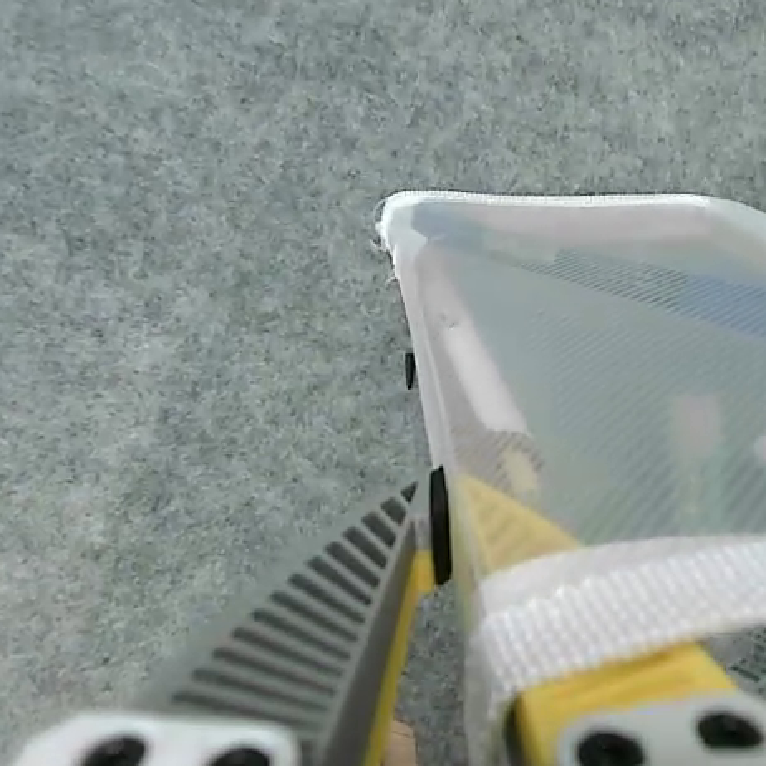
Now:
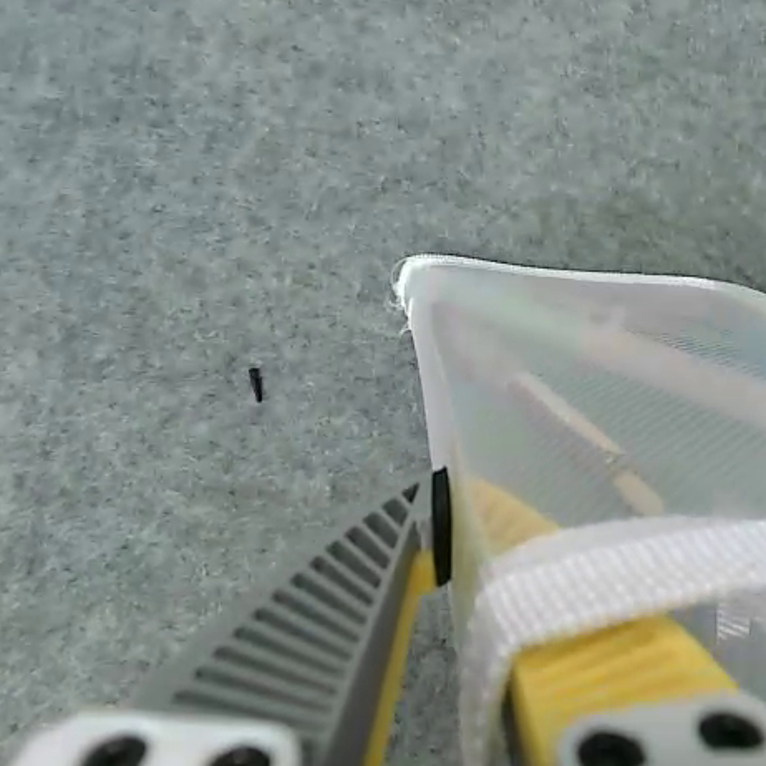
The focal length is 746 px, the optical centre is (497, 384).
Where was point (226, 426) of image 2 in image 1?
[371, 406]
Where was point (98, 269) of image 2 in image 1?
[284, 222]
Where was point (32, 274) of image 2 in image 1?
[220, 214]
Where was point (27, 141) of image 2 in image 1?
[243, 81]
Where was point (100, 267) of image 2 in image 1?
[285, 220]
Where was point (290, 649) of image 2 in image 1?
on the gripper
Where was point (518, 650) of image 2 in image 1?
moved
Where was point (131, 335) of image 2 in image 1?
[300, 294]
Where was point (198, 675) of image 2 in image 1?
on the gripper
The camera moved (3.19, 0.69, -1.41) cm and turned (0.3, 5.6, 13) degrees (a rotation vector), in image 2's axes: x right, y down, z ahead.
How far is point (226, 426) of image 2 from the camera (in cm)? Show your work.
In image 1: (371, 406)
Lens distortion: small
With the camera's turn undone = (371, 406) rotated by (-0.3, -5.6, -13) degrees = (304, 447)
Shift in x = 304 - 226 = 78 px
Pixels from centre = 304 - 497 = -193 px
Depth = (focal length * move right - pixels from centre * move ahead) / shift = (746 * 3.19 - (-193) * (-1.41)) / 78 = (2379.74 - 272.13) / 78 = 2107.61 / 78 = 27.0 cm
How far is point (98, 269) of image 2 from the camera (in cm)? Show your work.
In image 1: (284, 222)
Lens distortion: small
With the camera's turn undone = (284, 222) rotated by (-0.3, -5.6, -13) degrees = (171, 283)
Shift in x = 171 - 98 = 73 px
Pixels from centre = 171 - 497 = -326 px
Depth = (focal length * move right - pixels from centre * move ahead) / shift = (746 * 3.19 - (-326) * (-1.41)) / 73 = (2379.74 - 459.66) / 73 = 1920.08 / 73 = 26.3 cm
